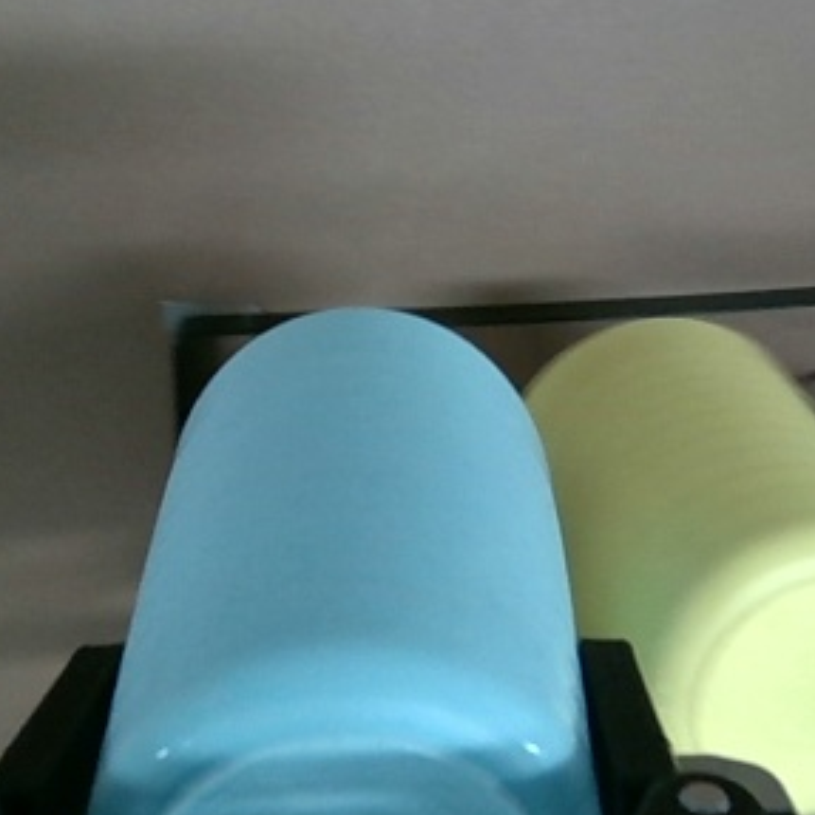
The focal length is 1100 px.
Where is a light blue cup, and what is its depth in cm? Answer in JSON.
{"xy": [345, 756], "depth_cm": 11.1}
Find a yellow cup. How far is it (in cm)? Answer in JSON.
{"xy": [788, 609], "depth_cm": 19.5}
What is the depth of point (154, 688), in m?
0.121
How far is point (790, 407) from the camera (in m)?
0.236
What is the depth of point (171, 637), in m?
0.128
